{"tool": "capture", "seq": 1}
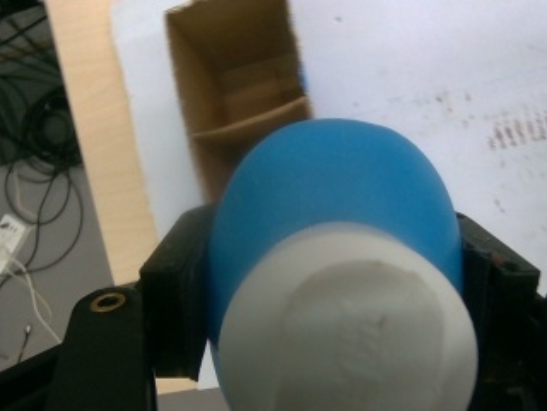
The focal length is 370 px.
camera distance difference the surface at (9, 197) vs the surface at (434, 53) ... 0.816 m
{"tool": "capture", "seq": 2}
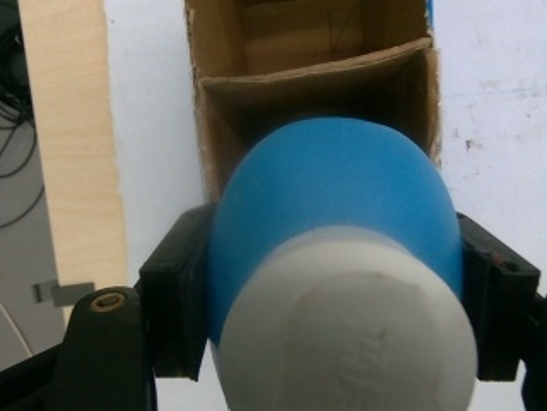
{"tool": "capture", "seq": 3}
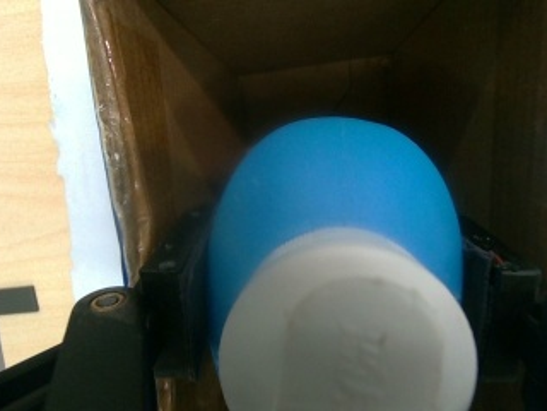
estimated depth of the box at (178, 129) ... 0.115 m
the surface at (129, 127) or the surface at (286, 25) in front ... The surface at (129, 127)
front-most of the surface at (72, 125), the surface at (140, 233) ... The surface at (140, 233)
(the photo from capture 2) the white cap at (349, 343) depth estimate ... 0.055 m
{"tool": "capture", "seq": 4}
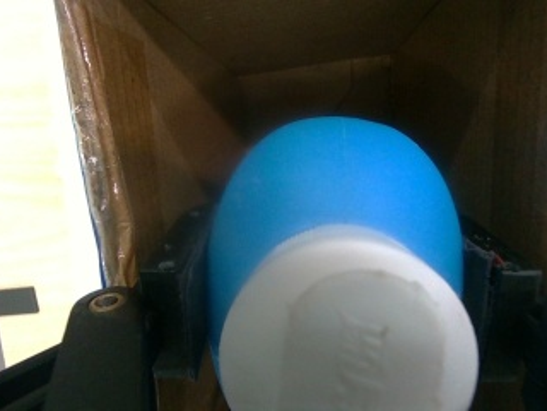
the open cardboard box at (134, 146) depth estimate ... 0.089 m
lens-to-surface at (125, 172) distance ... 0.084 m
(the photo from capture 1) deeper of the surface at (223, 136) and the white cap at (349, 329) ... The surface at (223, 136)
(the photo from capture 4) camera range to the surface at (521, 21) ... 0.082 m
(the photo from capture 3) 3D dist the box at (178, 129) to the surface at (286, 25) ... 0.060 m
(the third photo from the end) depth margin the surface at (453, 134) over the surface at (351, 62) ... 0.155 m
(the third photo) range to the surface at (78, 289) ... 0.270 m
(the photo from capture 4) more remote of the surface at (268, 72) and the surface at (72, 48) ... The surface at (268, 72)
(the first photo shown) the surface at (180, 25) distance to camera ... 0.321 m
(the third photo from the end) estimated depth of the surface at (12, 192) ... 1.055 m
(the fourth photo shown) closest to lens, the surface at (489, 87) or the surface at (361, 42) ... The surface at (489, 87)
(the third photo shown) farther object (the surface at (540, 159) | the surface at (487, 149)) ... The surface at (487, 149)
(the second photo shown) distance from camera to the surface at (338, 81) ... 0.179 m
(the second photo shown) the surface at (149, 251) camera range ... 0.343 m
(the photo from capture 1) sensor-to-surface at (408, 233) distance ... 0.069 m
